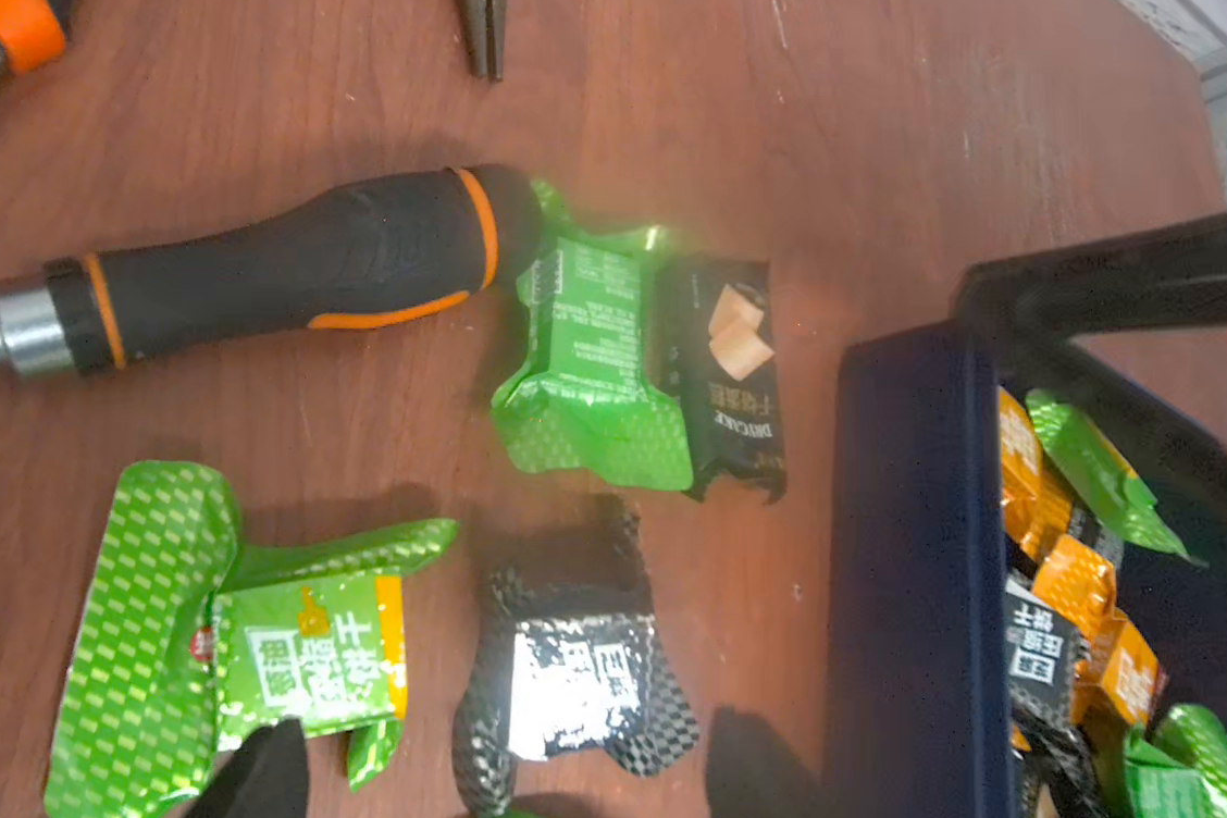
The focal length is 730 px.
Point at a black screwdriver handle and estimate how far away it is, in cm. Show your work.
Pixel: (403, 243)
Endpoints: (63, 326), (539, 214)
Span in the image = √((539 - 63)² + (326 - 214)²) = 489 px
True span ≈ 11.5 cm
Distance = focal length × true span / span in the image = 730 × 11.5 / 489 = 17.2 cm
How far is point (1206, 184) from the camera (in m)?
0.569
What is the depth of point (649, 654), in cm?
19.7
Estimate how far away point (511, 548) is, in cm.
21.1
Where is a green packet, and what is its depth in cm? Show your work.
Pixel: (583, 410)
Endpoints: (588, 469), (620, 233)
Span in the image = √((620 - 588)² + (469 - 233)²) = 238 px
True span ≈ 7.2 cm
Distance = focal length × true span / span in the image = 730 × 7.2 / 238 = 22.1 cm
